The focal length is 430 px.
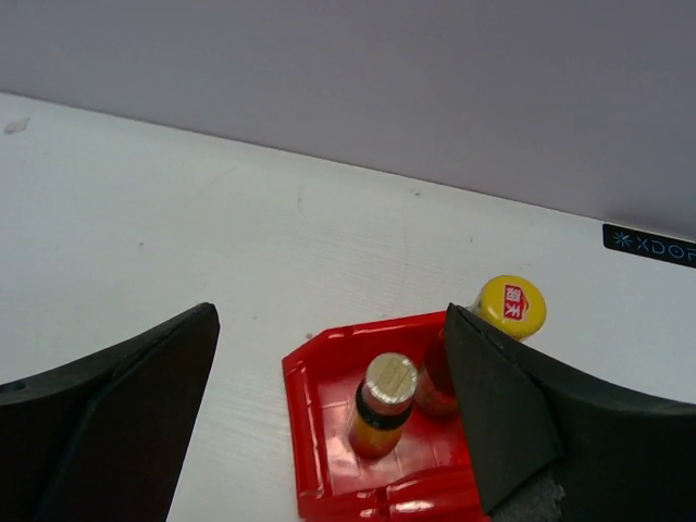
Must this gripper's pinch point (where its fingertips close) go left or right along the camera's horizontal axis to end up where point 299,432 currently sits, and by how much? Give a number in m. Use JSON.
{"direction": "left", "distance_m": 0.031}

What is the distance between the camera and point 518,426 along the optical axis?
0.088 meters

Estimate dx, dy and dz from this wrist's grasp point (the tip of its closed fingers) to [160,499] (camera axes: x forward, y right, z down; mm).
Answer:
(-43, -41, 42)

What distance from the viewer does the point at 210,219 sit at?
0.466 m

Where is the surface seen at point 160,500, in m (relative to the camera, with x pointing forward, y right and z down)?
(0.107, -0.048, 0.059)

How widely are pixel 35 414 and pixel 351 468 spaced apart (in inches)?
12.15

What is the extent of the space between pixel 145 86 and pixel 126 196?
0.133 meters

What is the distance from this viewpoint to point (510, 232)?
18.33 inches

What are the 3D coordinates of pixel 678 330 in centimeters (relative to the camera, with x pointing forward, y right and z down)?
(41.0, 32.1, 6.1)

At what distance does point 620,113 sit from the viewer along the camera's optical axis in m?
0.377

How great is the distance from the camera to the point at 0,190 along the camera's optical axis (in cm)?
48.1

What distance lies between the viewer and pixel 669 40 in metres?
0.318

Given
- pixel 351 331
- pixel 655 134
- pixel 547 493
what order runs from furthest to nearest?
pixel 655 134 > pixel 351 331 > pixel 547 493

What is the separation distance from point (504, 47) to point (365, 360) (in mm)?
287

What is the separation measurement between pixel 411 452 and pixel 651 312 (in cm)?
28.3

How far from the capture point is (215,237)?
0.454m

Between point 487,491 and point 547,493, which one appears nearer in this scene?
point 547,493

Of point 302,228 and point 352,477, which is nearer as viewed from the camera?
point 352,477

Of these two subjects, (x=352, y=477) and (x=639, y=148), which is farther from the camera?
(x=639, y=148)

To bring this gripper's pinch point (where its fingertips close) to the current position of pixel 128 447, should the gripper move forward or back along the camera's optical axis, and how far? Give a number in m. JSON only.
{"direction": "back", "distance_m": 0.059}

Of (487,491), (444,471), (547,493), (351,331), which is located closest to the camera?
(547,493)

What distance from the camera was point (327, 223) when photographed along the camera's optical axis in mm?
466

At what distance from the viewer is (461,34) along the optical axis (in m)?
0.354

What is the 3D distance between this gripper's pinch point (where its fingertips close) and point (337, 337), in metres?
0.188

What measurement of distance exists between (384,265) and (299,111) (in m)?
0.195

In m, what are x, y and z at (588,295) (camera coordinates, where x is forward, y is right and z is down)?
(0.428, 0.243, 0.028)

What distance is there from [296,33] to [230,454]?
376 millimetres
